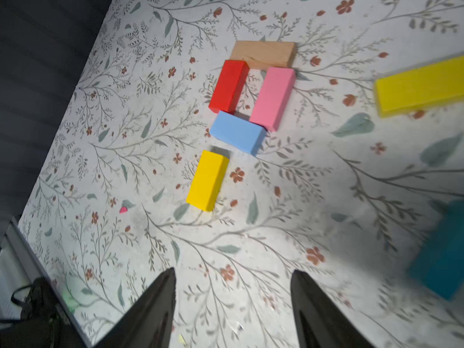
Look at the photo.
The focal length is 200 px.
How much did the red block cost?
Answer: The photo cannot show its price.
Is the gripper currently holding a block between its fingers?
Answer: No, it is not.
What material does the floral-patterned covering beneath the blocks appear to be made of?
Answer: It appears to be fabric.
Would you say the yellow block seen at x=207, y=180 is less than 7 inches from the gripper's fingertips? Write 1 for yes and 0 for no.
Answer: 1
